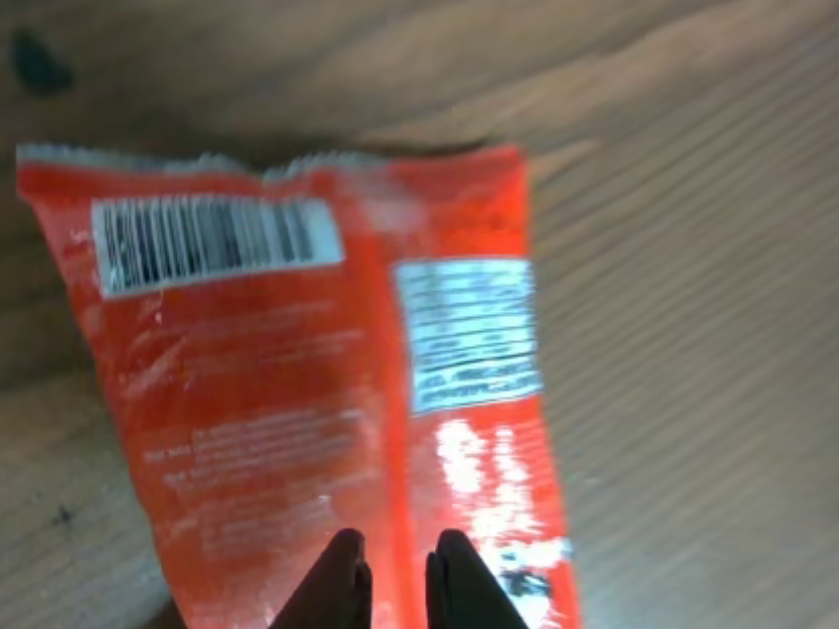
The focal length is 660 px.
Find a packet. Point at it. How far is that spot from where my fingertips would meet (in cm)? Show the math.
Where the fingertips would meet: at (386, 567), depth: about 9.5 cm
Packet: at (303, 295), depth: about 12.9 cm
Forward = object depth - fingertip depth = 12.9 - 9.5 = 3.4 cm
Right of the fingertips: about -1.7 cm
Down from the fingertips: about -4.2 cm
Total distance = sqrt(forward^2 + right^2 + down^2) = sqrt(3.4^2 + (-1.7)^2 + (-4.2)^2) = 5.7 cm
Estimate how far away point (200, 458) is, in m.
0.124
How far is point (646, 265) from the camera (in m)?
0.178
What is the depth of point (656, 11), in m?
0.179
